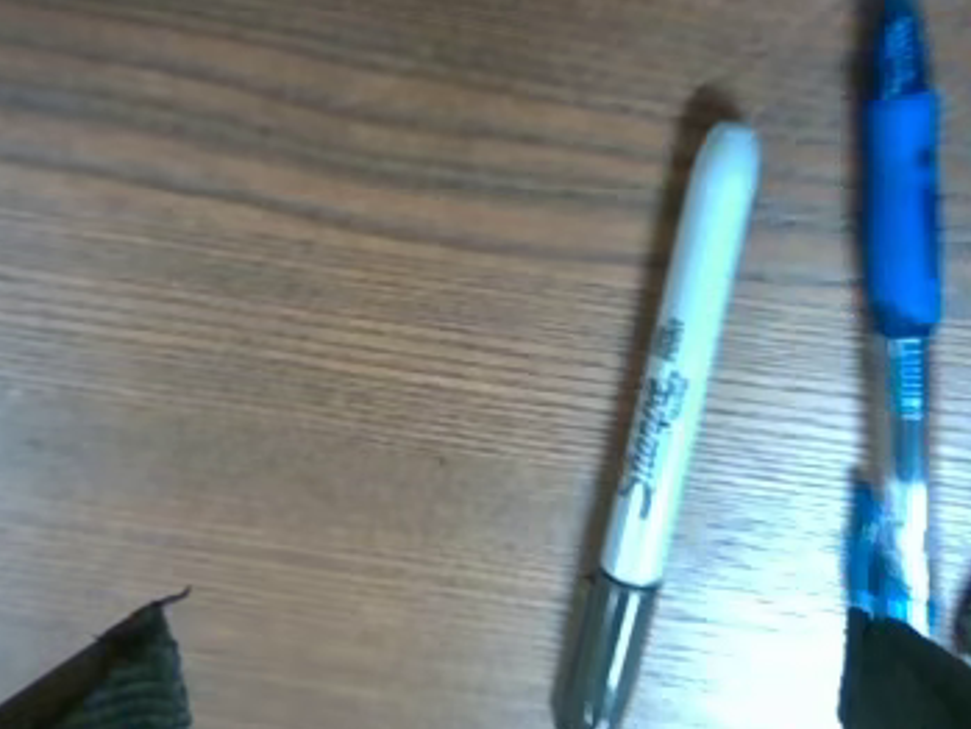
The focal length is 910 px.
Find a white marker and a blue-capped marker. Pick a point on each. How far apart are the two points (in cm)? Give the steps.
White marker: pixel (724, 182), depth ≈ 15.1 cm
Blue-capped marker: pixel (902, 249), depth ≈ 15.1 cm
Gap across the image ≈ 3.2 cm
Depth gap = 15.1 − 15.1 = 0.0 cm
Straight-line distance = √(gap across the image² + depth gap²) = √(3.2² + 0.0²) = 3.2 cm
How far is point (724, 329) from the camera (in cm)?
16.8
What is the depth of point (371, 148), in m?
0.160
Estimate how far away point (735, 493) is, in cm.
17.9
